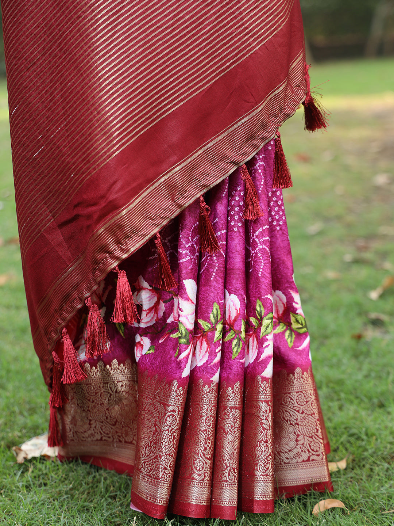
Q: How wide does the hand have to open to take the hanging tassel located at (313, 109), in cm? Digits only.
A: 3.3
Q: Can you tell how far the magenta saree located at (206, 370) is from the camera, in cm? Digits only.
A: 119.2
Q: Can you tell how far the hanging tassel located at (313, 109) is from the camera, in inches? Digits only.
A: 48.8
